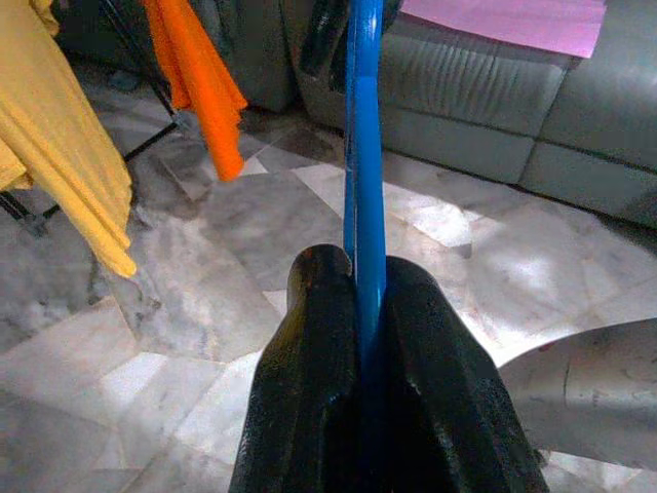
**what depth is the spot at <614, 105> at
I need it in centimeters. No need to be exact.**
About 86 cm

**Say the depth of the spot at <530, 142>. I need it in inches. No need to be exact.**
About 41 in

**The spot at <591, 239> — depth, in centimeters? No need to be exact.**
About 109 cm

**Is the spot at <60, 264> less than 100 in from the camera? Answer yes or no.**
Yes

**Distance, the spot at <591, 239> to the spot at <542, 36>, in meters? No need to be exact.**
About 0.53 m

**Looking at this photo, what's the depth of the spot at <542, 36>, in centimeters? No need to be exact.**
About 86 cm

